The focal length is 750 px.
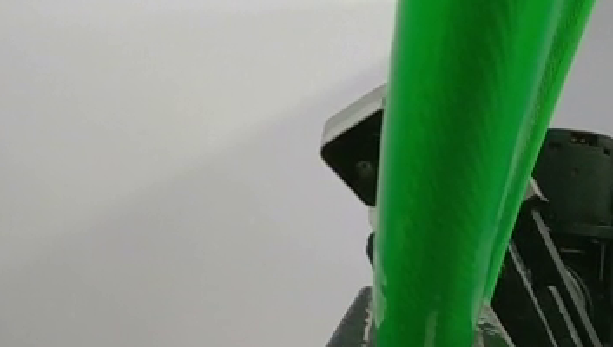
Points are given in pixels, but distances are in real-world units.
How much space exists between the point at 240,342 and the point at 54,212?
291 millimetres

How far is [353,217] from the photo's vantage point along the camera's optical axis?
107.4cm

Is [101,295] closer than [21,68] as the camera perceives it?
No

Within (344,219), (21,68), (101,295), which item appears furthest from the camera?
(344,219)

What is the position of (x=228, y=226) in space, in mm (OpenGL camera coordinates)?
(-91, -65, -933)

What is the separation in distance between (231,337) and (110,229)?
0.706 feet

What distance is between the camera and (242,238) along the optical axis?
94.8 centimetres

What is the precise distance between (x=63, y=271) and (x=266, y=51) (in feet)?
1.15

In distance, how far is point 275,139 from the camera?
0.97 m

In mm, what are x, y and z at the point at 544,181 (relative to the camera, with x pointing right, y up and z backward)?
(116, -4, -353)

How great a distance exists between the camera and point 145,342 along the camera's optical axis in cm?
87.4

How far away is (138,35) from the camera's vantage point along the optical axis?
2.759 ft

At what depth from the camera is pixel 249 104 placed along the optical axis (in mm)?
940

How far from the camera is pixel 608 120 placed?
3.394 ft

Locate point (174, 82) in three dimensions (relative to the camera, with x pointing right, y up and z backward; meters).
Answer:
(-0.142, 0.100, -0.873)

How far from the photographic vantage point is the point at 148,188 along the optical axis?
861 millimetres

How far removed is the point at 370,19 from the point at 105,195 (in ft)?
1.47

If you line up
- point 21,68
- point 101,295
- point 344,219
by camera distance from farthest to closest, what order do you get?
point 344,219, point 101,295, point 21,68

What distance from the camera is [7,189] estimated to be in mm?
768

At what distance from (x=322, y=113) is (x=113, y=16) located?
1.002ft

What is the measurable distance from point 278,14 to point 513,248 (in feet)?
2.34
